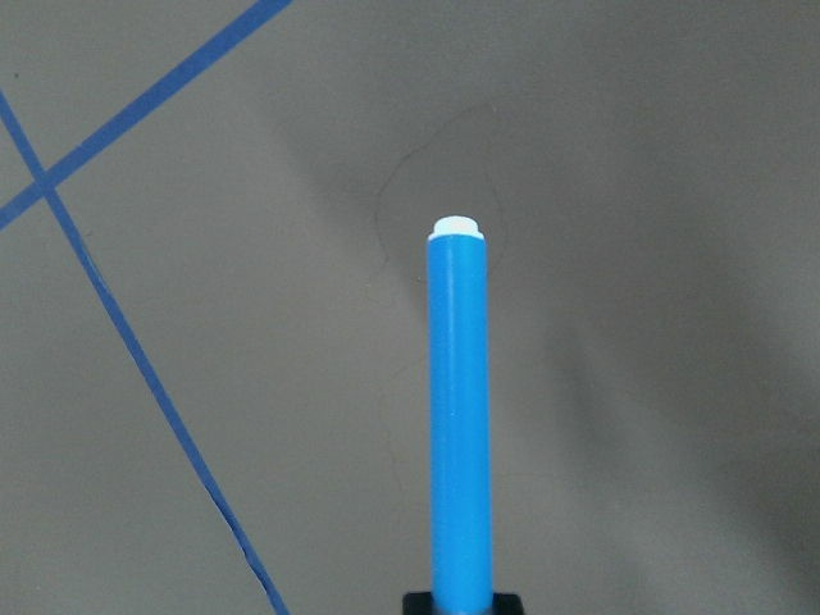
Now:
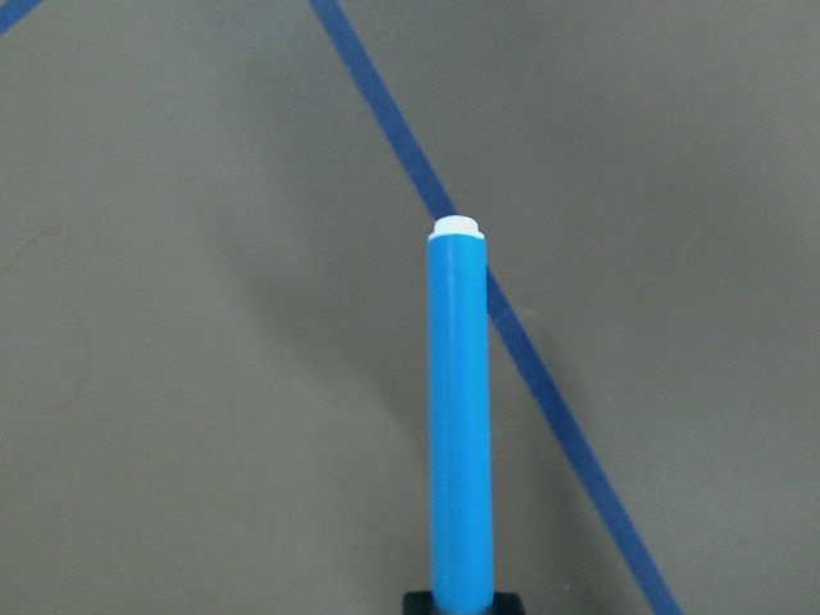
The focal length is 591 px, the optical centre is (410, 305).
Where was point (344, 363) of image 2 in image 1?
out of view
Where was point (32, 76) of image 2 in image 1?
out of view
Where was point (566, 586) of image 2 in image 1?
out of view
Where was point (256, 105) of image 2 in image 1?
out of view
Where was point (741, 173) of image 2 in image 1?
out of view
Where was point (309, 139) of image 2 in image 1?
out of view
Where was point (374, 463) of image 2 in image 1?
out of view
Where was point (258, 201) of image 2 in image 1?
out of view
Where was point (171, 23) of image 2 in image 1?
out of view
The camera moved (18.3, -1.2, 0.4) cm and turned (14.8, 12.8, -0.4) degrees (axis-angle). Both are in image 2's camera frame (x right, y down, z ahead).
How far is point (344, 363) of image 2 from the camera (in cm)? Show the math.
Match in image 1: out of view, so can't triangulate
Estimated depth ≈ 25.6 cm
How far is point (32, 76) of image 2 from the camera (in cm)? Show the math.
Match in image 1: out of view, so can't triangulate
Estimated depth ≈ 27.0 cm
